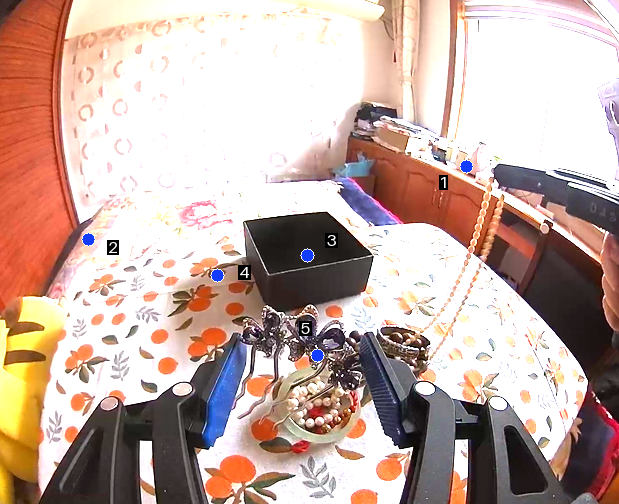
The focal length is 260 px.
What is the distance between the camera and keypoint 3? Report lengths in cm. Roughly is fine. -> 39
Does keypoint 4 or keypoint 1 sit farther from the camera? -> keypoint 1
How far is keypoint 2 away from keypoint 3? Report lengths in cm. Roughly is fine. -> 95
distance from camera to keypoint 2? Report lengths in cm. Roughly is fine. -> 76
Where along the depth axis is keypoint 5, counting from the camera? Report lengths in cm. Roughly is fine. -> 11
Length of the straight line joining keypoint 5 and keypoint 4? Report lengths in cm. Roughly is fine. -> 25
